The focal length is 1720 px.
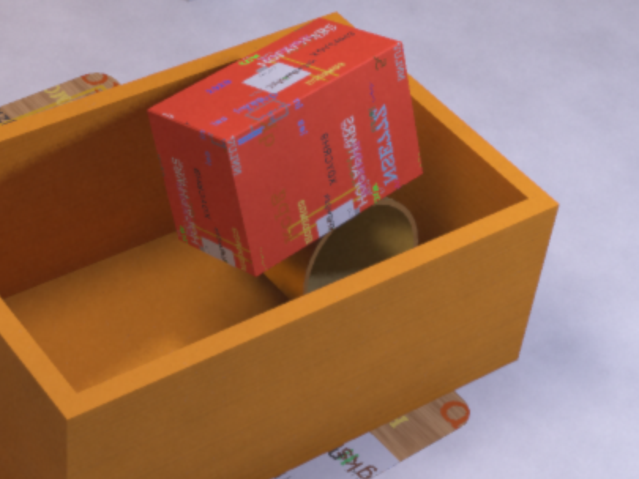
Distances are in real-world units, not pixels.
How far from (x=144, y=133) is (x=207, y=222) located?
0.105 meters

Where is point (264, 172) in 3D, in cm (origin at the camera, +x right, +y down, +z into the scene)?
(-2.8, -3.4, 86.1)

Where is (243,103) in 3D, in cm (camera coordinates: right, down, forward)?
(-3.8, -6.9, 86.9)

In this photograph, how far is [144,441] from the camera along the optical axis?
0.816 meters

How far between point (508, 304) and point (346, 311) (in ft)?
0.435

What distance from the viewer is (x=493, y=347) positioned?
0.969 m

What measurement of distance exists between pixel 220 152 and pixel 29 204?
0.505 feet

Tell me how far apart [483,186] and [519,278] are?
0.178 feet

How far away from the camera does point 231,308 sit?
0.998 metres

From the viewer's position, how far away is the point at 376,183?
91.8cm

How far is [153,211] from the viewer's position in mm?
1019

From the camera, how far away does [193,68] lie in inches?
38.23

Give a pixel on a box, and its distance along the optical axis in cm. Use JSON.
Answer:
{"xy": [287, 144], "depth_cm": 86.6}

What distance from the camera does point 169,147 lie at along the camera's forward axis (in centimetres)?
88.3

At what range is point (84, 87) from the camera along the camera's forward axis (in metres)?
1.143
